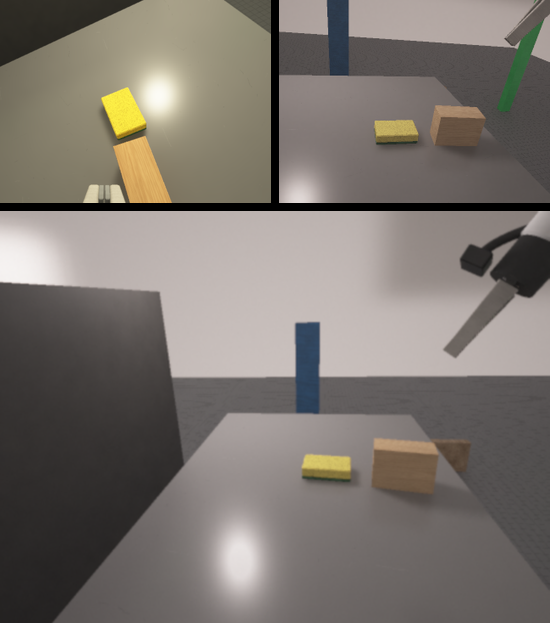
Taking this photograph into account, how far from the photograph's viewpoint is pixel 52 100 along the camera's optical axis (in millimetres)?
468

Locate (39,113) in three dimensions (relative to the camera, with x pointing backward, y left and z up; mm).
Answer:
(-451, 228, -27)

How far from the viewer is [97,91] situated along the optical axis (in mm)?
472

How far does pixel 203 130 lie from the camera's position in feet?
1.322

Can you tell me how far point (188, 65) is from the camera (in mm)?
491

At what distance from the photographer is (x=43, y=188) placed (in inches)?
14.07

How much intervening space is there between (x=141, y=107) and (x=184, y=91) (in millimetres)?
98

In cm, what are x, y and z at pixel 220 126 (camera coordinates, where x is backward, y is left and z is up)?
(-40.5, -16.1, -5.0)

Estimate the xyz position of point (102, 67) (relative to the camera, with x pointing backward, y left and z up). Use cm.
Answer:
(-51.0, 8.4, 8.4)

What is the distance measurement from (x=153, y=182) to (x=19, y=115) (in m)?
0.359

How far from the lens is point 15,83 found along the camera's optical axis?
1.665ft

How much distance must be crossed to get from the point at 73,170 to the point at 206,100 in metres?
0.307

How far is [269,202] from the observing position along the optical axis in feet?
1.086

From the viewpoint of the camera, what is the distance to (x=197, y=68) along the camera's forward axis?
0.484m

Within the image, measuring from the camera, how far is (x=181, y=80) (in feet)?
1.544
